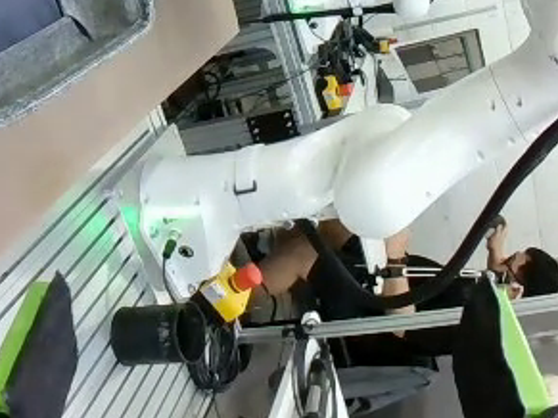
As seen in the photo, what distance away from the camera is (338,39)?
2179 mm

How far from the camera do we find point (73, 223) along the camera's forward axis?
2.764ft

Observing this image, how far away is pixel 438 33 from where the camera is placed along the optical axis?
298.7 centimetres

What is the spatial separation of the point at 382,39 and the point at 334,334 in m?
1.919

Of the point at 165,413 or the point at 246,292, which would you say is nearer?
the point at 165,413

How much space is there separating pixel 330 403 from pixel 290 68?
40.31 inches

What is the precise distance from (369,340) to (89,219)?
182.3cm

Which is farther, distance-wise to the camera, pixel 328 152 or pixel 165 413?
pixel 165 413

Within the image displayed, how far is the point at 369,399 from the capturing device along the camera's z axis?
264.6 centimetres

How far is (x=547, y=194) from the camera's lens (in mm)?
4046

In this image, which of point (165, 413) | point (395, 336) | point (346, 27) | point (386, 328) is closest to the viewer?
point (165, 413)

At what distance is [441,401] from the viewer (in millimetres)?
3340

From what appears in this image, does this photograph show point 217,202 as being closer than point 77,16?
No

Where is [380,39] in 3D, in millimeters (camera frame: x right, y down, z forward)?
(441, -717, 2900)

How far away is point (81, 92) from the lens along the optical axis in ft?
2.076

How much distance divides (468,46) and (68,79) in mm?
2648

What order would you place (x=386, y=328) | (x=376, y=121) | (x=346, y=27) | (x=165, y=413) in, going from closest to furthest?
(x=376, y=121) → (x=165, y=413) → (x=386, y=328) → (x=346, y=27)

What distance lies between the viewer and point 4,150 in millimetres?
520

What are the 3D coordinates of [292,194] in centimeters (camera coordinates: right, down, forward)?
(1.8, -1.9, 92.4)

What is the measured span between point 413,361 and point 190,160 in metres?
1.816

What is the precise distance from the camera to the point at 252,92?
226.3 cm

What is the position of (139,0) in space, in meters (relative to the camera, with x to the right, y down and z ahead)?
(-0.129, -0.192, 0.617)

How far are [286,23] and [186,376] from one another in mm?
1179
